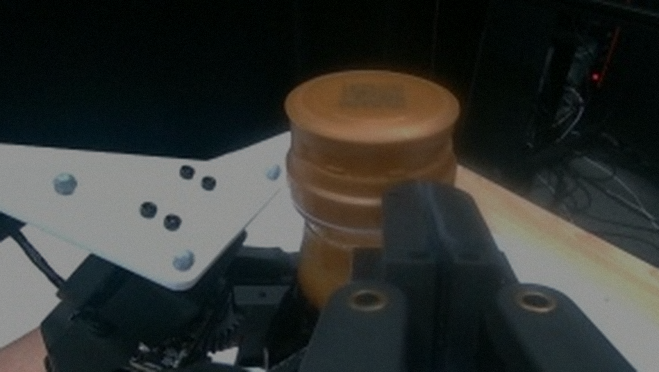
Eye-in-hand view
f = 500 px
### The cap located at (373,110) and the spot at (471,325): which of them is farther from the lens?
The cap located at (373,110).

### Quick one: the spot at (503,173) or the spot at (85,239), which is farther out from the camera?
The spot at (503,173).

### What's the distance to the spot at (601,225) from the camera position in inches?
59.4 inches.

